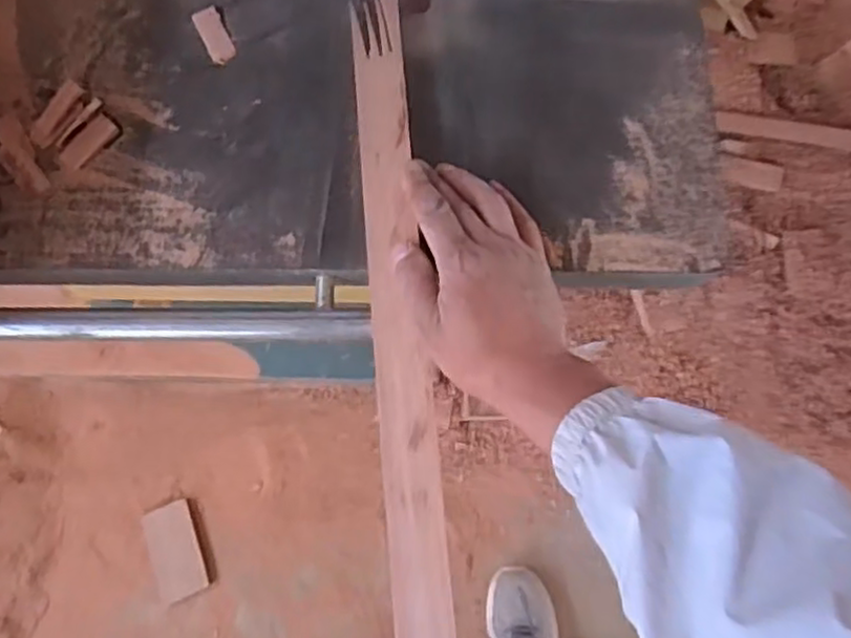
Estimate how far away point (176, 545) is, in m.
1.211
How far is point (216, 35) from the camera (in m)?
0.552
